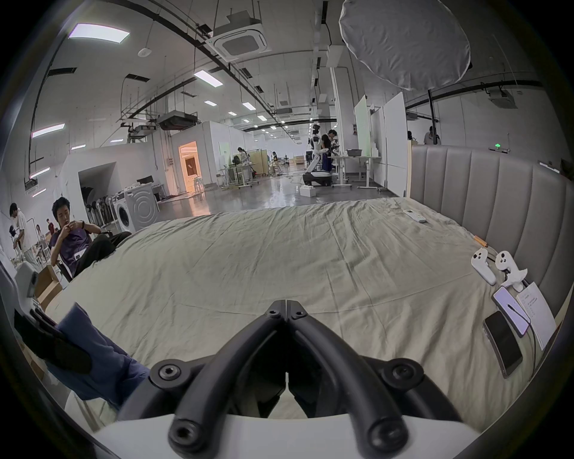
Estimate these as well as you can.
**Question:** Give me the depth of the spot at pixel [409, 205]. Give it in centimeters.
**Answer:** 79.3 centimeters

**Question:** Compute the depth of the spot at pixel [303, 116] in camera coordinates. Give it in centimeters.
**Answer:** 655.8 centimeters

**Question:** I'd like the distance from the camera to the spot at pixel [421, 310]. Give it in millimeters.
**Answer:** 250 millimeters

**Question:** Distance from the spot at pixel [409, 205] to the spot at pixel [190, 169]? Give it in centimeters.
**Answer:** 814.8 centimeters

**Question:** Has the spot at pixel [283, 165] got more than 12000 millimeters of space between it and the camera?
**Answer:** no

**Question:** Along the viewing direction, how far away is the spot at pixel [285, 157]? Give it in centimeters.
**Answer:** 665.3 centimeters

